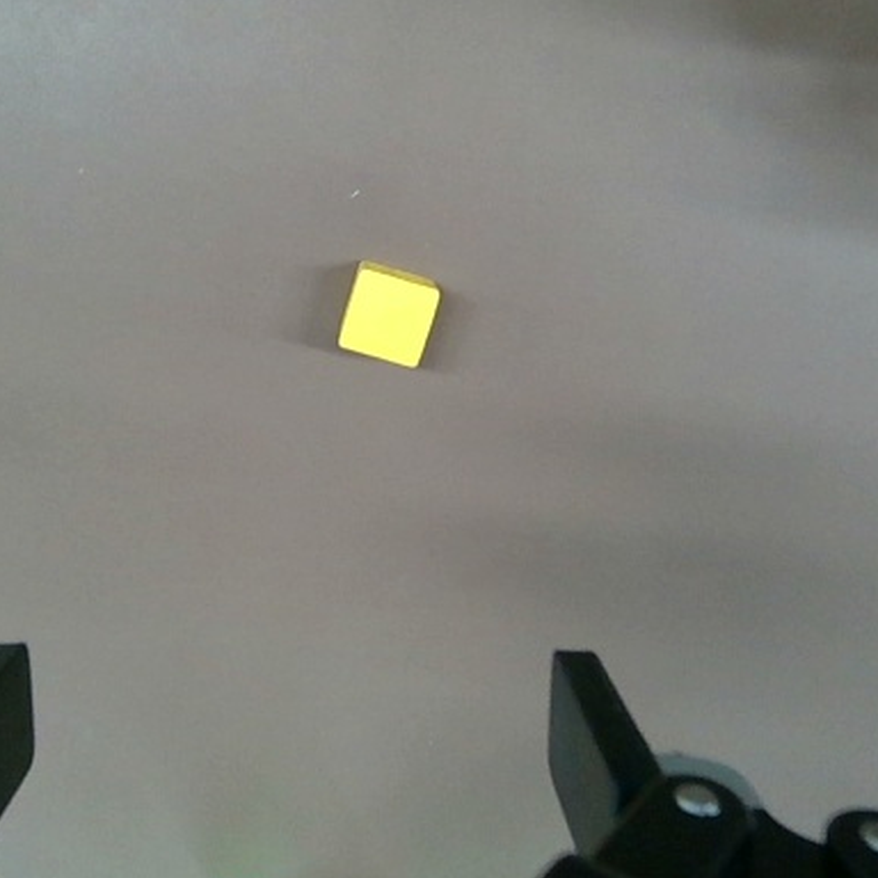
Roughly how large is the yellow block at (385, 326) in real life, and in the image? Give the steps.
True size ~ 5.3 cm
Endpoints: (377, 358), (401, 272)
Apparent size = sqrt((401 - 377)**2 + (358 - 272)**2) = 89 px
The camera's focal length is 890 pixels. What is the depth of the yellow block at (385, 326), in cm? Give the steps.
Depth = focal length * true size / apparent size = 890 * 5.3 / 89 = 53.0 cm
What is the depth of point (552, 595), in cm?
61.4
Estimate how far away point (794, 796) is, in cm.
64.5
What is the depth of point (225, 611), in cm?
62.0
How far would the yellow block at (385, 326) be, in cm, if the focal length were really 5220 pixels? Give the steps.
Depth = focal length * true size / apparent size = 5220 * 5.3 / 89 = 310.9 cm
